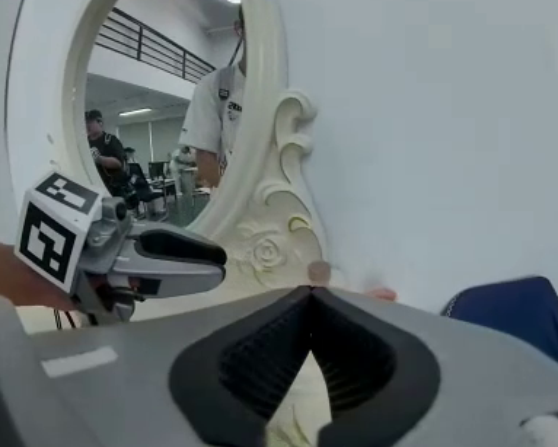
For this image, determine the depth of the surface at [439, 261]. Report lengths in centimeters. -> The camera is 34 cm from the surface at [439, 261].
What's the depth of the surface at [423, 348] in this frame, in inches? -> Roughly 2 in.
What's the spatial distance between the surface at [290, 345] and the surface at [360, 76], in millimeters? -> Somewhere around 313 mm.
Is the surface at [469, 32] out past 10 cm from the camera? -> yep
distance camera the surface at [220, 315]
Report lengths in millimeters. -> About 80 mm from the camera.
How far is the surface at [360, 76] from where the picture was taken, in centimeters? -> The depth is 24 cm.
